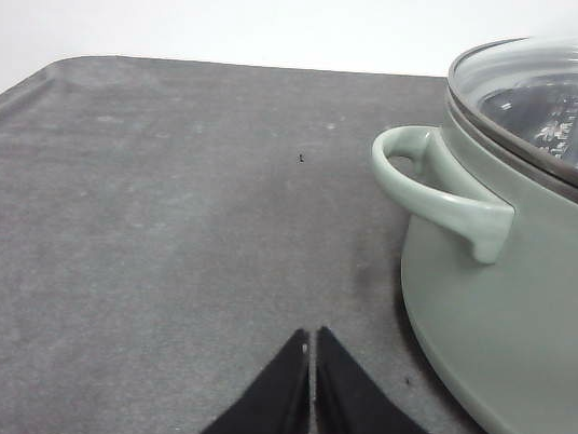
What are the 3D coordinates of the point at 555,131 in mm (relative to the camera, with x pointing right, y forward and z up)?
(167, 299, 54)

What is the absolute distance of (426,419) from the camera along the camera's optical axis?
0.793 feet

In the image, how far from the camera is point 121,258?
34.7cm

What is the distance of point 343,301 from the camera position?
313 millimetres

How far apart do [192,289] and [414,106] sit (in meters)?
0.414

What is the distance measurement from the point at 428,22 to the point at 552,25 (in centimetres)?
16.8

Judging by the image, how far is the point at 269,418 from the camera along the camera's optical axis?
0.276ft

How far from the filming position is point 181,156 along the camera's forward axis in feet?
1.580

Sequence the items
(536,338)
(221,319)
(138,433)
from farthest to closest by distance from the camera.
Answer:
(221,319) → (138,433) → (536,338)

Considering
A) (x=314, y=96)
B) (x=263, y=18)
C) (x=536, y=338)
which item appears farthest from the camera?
(x=263, y=18)

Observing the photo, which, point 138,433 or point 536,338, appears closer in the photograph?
point 536,338

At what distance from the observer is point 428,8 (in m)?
0.657

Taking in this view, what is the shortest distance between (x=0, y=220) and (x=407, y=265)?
11.97 inches

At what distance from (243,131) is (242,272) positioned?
0.238 metres

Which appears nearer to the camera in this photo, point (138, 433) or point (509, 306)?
point (509, 306)

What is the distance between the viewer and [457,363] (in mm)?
217

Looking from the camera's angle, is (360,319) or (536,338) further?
(360,319)

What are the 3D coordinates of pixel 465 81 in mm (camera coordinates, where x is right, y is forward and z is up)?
(85, 234, 65)

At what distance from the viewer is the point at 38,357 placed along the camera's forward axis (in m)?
0.275

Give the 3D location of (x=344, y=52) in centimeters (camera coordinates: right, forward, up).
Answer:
(8.0, 70.1, 23.5)

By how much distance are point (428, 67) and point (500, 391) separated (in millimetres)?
598

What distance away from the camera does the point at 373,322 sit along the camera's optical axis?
297 mm

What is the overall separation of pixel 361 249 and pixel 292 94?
342 millimetres
